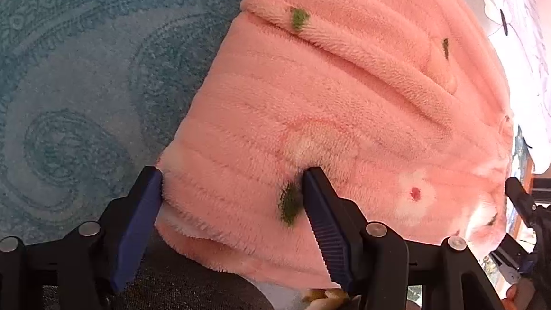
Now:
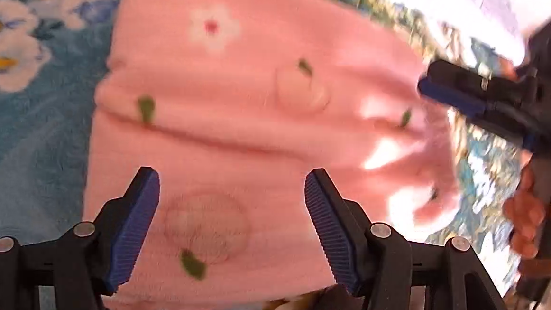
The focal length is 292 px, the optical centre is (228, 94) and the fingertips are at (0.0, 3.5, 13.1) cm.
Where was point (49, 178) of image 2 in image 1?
[159, 73]
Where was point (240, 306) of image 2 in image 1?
[288, 288]
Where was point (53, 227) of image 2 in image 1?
[138, 133]
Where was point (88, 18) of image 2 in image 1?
out of view
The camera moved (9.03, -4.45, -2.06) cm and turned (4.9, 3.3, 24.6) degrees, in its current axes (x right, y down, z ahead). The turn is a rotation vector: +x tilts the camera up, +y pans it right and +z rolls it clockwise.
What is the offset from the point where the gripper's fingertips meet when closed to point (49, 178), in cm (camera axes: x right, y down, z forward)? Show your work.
Match in image 1: (159, 73)
Lens distortion: too large to triangulate
Estimated depth ≈ 19.1 cm
Right of the camera ≈ -14.1 cm
Down from the camera ≈ 6.6 cm
From the fingertips = (right, down, depth) - fingertips = (-14.1, 6.6, 19.1) - (0.0, 3.5, 13.1) = (-14.1, 3.1, 6.0) cm
Would the fingertips close on that exact spot? no
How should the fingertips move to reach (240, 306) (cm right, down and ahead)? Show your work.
Match in image 1: (288, 288)
Lens distortion: too large to triangulate
Estimated depth ≈ 20.3 cm
Right of the camera ≈ 1.0 cm
Down from the camera ≈ 18.2 cm
From the fingertips = (right, down, depth) - fingertips = (1.0, 18.2, 20.3) - (0.0, 3.5, 13.1) = (1.0, 14.7, 7.2) cm
Would the fingertips close on that exact spot? no
